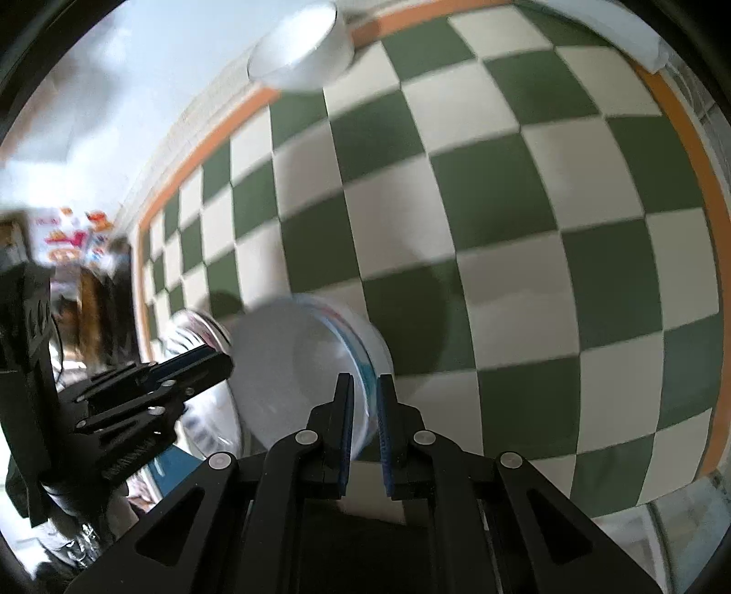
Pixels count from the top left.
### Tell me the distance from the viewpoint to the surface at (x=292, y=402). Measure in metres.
0.159

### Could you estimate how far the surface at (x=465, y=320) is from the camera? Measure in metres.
0.176

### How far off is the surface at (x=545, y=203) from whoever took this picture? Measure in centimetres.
14.4

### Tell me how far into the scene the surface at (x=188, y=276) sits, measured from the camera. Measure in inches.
13.6

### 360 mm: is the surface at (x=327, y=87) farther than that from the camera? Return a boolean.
False

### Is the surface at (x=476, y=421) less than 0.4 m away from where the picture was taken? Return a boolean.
True

